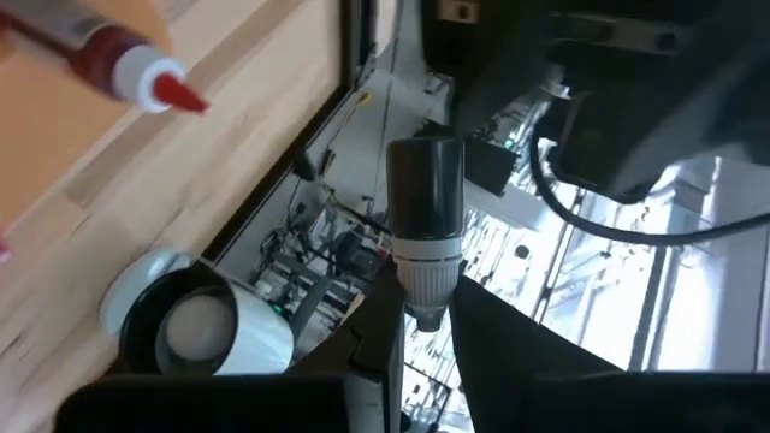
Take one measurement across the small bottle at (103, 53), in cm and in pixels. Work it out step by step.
Actual size ~ 3.0 cm
Opposite edges: (87, 82), (119, 26)
Apparent size = sqrt((119 - 87)**2 + (82 - 26)**2) = 64 px
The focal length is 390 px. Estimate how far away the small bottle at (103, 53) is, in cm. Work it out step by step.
Distance from the camera = focal length * actual size / apparent size = 390 * 3.0 / 64 = 18.3 cm
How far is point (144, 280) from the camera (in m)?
0.40
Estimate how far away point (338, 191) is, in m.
3.88
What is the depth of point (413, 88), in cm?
407.4
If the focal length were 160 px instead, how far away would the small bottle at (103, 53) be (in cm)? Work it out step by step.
Distance from the camera = focal length * actual size / apparent size = 160 * 3.0 / 64 = 7.5 cm
